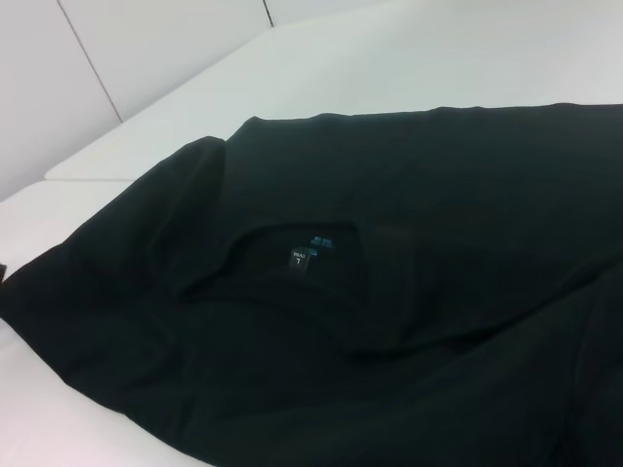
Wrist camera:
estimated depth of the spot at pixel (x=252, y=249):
17.7 inches.
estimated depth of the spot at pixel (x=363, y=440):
10.6 inches.
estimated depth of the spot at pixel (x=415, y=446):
10.1 inches.
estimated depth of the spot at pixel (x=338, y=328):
13.7 inches.
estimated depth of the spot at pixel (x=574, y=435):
9.7 inches.
